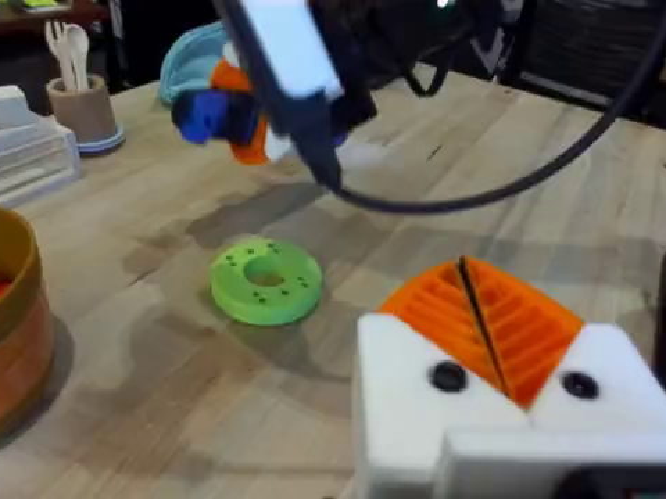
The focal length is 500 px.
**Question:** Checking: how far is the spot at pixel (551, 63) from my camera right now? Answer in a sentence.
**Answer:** The estimated depth of the spot at pixel (551, 63) from the camera is 166.0 cm.

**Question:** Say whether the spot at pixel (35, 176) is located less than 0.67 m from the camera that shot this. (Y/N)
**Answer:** Y

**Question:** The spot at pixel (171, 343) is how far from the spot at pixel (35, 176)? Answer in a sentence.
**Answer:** Measured in 3D, the distance from the spot at pixel (35, 176) to the spot at pixel (171, 343) is 25.4 cm.

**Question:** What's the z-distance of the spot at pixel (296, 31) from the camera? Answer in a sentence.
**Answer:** The spot at pixel (296, 31) appears at a camera distance of 23.4 cm.

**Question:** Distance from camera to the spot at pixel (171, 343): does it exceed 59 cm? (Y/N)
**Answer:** N

